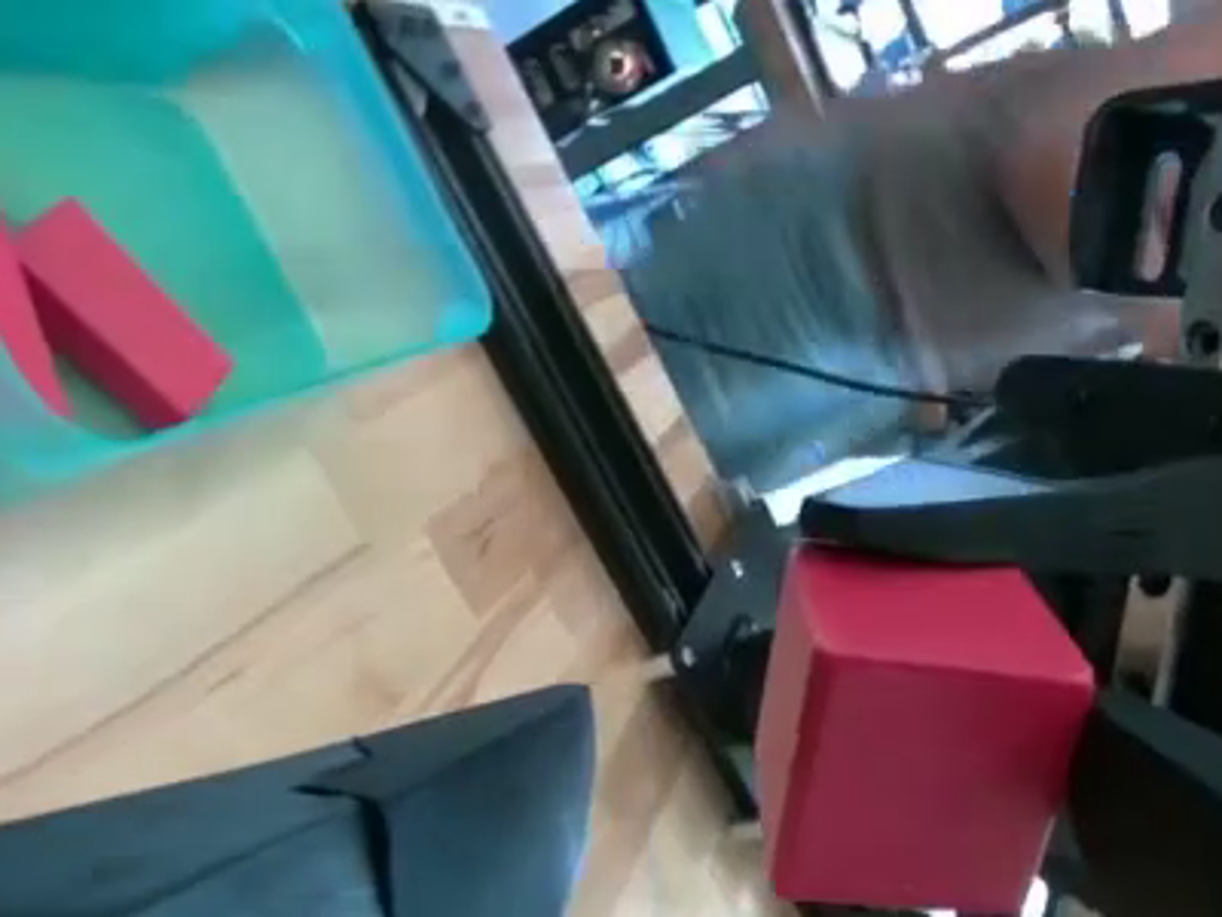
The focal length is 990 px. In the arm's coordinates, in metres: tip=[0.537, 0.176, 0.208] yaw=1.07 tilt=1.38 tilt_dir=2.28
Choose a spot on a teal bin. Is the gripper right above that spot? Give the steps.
Teal bin: pixel (193, 111)
Spot straight below the gripper: (828, 734)
Gap right in the picture ≈ -0.071 m
Gap up in the picture ≈ 0.279 m
Picture right, in the arm's axes = (cos(yaw), sin(yaw)) = (cos(1.07), sin(1.07)) = (0.480, 0.877)
Picture up, in the arm's axes = (-sin(yaw), cos(yaw)) = (-0.877, 0.480)
Move = gap right × picture right + gap up × picture up = -0.071 × (0.480, 0.877) + 0.279 × (-0.877, 0.480) = (-0.279, 0.072) m
New position = tip + move = (0.537, 0.176) + (-0.279, 0.072) = (0.258, 0.248) m
Distance to move = √((-0.279)² + 0.072²) = 0.288 m
Lined up (within 0.02 m)? 0.288 ≥ 0.02, so no
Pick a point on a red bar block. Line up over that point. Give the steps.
Red bar block: pixel (126, 334)
Spot straight below the gripper: (828, 734)
Gap right in the picture ≈ -0.044 m
Gap up in the picture ≈ 0.166 m
Picture right, in the arm's axes = (cos(yaw), sin(yaw)) = (cos(1.07), sin(1.07)) = (0.480, 0.877)
Picture up, in the arm's axes = (-sin(yaw), cos(yaw)) = (-0.877, 0.480)
Move = gap right × picture right + gap up × picture up = -0.044 × (0.480, 0.877) + 0.166 × (-0.877, 0.480) = (-0.167, 0.041) m
New position = tip + move = (0.537, 0.176) + (-0.167, 0.041) = (0.370, 0.217) m
Distance to move = √((-0.167)² + 0.041²) = 0.172 m
Lined up before moving (within 0.02 m)? 0.172 ≥ 0.02, so no
